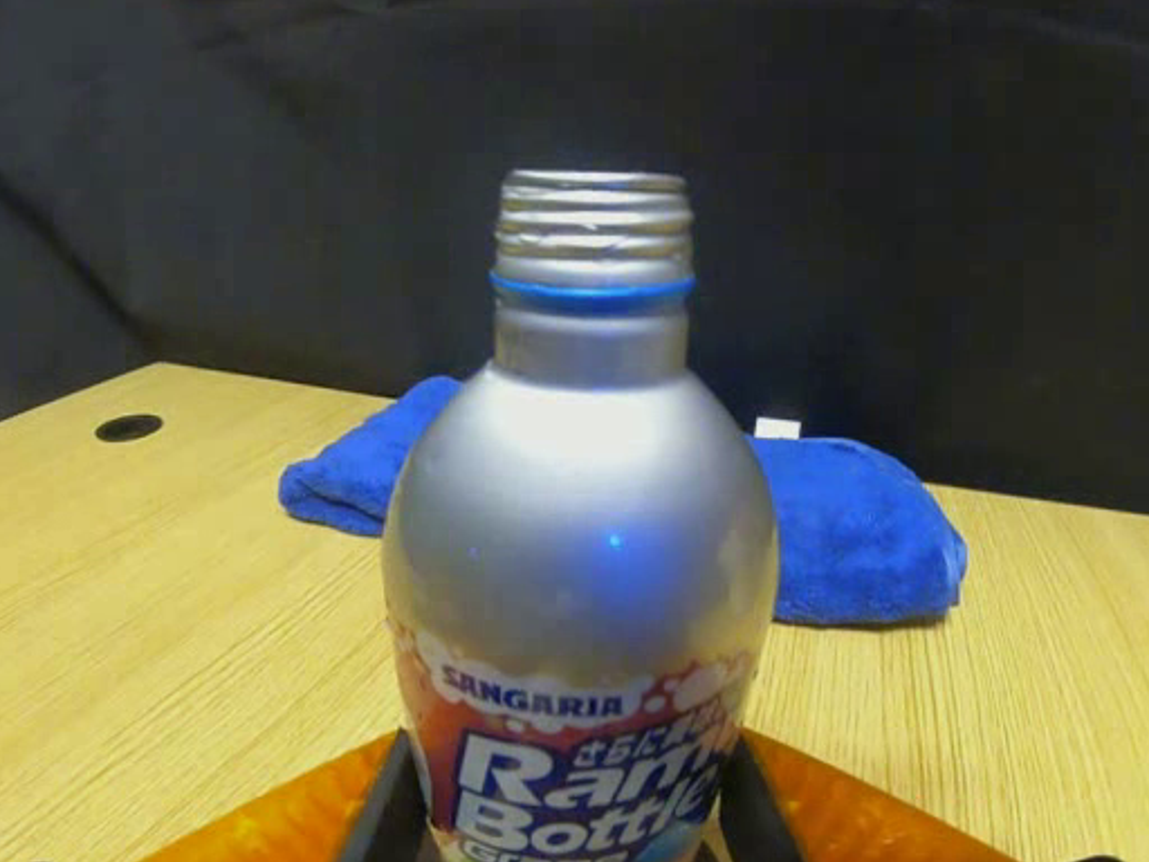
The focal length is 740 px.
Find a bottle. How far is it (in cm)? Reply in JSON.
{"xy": [582, 508], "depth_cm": 8.8}
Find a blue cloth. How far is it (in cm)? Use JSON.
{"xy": [901, 575], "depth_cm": 28.7}
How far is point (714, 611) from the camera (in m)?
0.094
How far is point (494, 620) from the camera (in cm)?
9.2
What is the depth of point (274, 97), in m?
0.421
